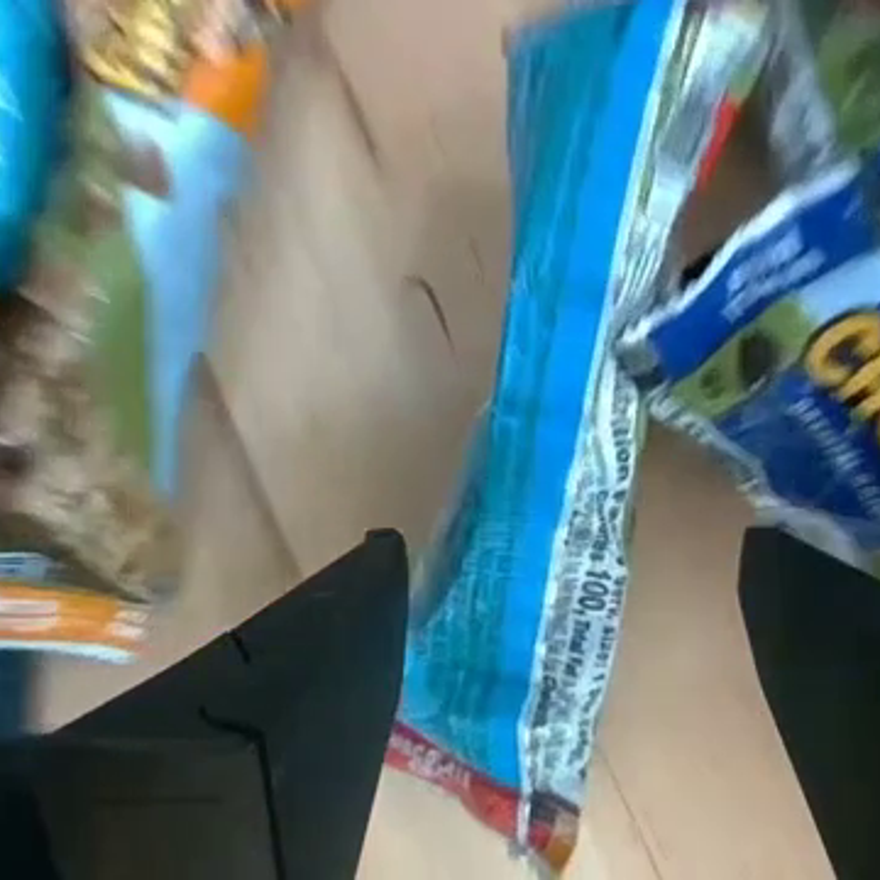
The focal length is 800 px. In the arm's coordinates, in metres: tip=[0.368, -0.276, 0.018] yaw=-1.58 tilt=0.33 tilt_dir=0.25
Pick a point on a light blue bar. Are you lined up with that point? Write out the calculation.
Light blue bar: pixel (565, 419)
Spot straight below the gripper: (593, 571)
Offset right in the picture ≈ -0.003 m
Offset up in the picture ≈ 0.021 m
Picture right, in the arm's axes = (cos(yaw), sin(yaw)) = (cos(-1.58), sin(-1.58)) = (-0.009, -1.000)
Picture up, in the arm's axes = (-sin(yaw), cos(yaw)) = (1.000, -0.009)
Move = offset right × picture right + offset up × picture up = -0.003 × (-0.009, -1.000) + 0.021 × (1.000, -0.009) = (0.021, 0.003) m
Target = tip + move = (0.368, -0.276) + (0.021, 0.003) = (0.389, -0.273) m
Length of the move = √(0.021² + 0.003²) = 0.021 m
Lined up (within 0.02 m)? 0.021 ≥ 0.02, so no
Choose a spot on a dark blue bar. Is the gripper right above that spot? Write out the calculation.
Dark blue bar: pixel (844, 387)
Spot straight below the gripper: (593, 571)
Offset right in the picture ≈ 0.032 m
Offset up in the picture ≈ 0.025 m
Picture right, in the arm's axes = (cos(yaw), sin(yaw)) = (cos(-1.58), sin(-1.58)) = (-0.009, -1.000)
Picture up, in the arm's axes = (-sin(yaw), cos(yaw)) = (1.000, -0.009)
Move = offset right × picture right + offset up × picture up = 0.032 × (-0.009, -1.000) + 0.025 × (1.000, -0.009) = (0.025, -0.032) m
Target = tip + move = (0.368, -0.276) + (0.025, -0.032) = (0.393, -0.308) m
Length of the move = √(0.025² + (-0.032)²) = 0.041 m
Lined up (within 0.02 m)? 0.041 ≥ 0.02, so no
